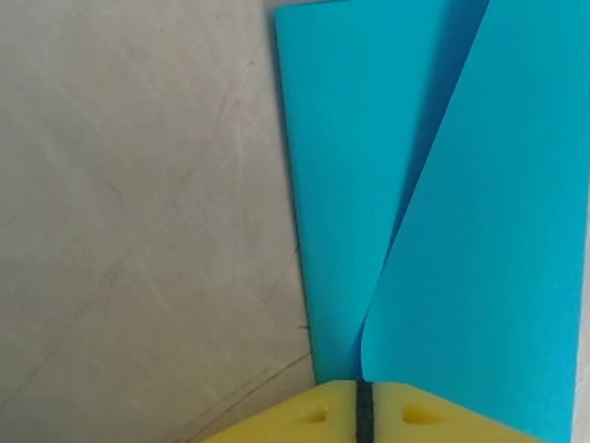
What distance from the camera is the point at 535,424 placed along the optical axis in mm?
113

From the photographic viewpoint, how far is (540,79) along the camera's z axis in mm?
102

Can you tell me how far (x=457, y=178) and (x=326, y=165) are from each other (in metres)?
0.025

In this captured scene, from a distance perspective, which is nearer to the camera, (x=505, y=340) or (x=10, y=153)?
(x=10, y=153)

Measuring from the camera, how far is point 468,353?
103 mm

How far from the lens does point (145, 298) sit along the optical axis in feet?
0.239

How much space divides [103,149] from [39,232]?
1.0 centimetres

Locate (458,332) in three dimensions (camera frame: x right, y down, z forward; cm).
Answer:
(2.7, 1.8, 10.1)

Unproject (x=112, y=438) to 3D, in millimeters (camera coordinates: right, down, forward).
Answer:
(-20, 24, 73)

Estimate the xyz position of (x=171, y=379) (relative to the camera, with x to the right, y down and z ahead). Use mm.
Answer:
(-14, 18, 77)

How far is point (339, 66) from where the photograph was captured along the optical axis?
0.083 m

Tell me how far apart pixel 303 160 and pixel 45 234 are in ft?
0.106

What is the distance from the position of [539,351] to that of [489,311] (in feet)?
0.051

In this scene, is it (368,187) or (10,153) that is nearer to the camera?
(10,153)

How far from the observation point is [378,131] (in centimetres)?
8.9

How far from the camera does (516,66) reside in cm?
9.9

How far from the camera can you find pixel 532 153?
0.103m

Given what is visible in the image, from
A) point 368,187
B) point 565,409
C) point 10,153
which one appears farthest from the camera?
point 565,409

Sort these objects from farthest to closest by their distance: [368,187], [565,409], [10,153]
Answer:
[565,409]
[368,187]
[10,153]

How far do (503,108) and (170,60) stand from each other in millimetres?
56

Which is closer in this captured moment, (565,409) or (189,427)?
(189,427)

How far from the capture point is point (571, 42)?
102 millimetres

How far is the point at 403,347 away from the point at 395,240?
1.7 centimetres
